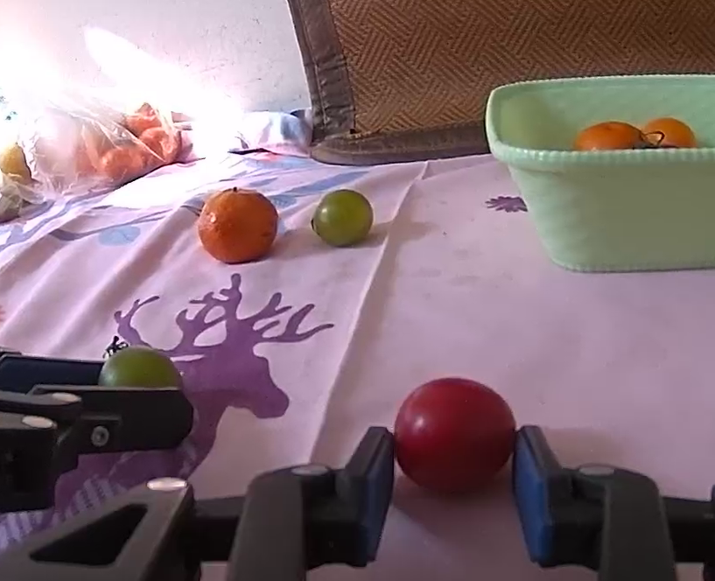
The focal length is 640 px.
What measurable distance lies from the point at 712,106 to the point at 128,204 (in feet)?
1.29

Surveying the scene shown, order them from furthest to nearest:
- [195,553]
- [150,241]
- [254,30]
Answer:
1. [254,30]
2. [150,241]
3. [195,553]

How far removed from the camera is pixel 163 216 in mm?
405

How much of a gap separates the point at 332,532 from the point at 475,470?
0.05m

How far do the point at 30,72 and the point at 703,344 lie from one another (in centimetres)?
66.6

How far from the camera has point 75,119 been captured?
0.50 metres

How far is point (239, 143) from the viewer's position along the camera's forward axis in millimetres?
556

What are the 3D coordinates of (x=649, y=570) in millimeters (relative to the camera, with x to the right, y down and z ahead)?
(32, 32, 63)

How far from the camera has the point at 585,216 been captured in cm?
23.0

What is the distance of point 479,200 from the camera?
339mm

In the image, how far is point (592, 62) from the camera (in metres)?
0.46

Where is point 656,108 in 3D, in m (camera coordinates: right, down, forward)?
(0.173, -0.109, 0.345)

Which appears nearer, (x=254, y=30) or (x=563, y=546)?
(x=563, y=546)

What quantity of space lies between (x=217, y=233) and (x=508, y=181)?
164 mm

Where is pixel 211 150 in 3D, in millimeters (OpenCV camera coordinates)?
(-132, -124, 566)

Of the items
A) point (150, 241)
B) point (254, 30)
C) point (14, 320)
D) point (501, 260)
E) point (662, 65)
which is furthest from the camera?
point (254, 30)

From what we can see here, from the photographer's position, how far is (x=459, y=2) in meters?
0.46

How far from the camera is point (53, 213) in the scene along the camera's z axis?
0.48 m

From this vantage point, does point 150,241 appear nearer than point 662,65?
Yes

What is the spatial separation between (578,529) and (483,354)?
0.13m

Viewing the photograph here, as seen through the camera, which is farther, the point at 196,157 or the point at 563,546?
the point at 196,157

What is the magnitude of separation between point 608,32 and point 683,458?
0.39m

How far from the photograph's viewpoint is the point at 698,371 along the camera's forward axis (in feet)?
0.60
